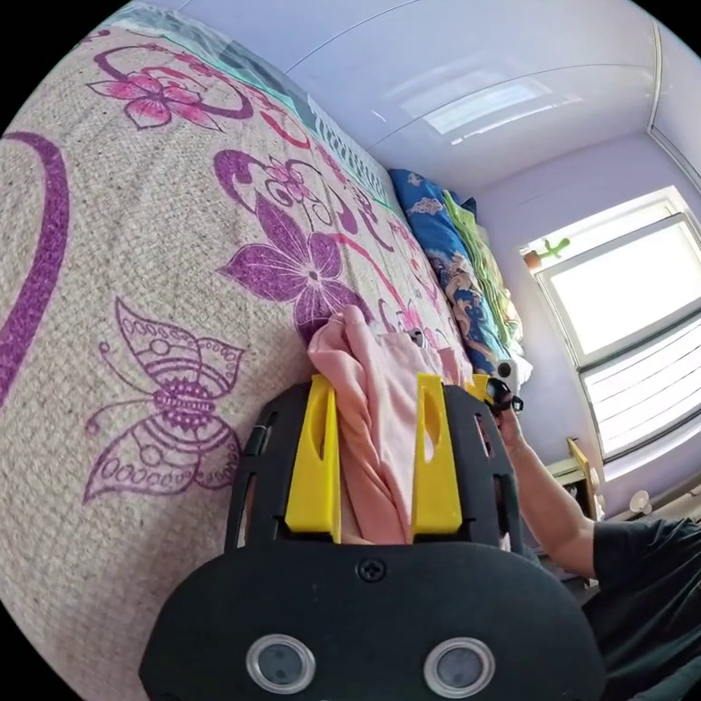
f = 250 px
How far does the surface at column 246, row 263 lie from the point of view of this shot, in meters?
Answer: Maybe 0.165 meters.
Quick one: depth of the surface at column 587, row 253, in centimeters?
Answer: About 103.4 centimeters from the camera.
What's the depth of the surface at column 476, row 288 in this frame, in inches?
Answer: 32.8 inches from the camera.
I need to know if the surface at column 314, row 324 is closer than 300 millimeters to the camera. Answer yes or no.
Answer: Yes.
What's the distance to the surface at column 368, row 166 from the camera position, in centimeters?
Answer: I'd say 88.5 centimeters.
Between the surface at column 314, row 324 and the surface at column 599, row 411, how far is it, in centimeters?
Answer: About 175.0 centimeters.
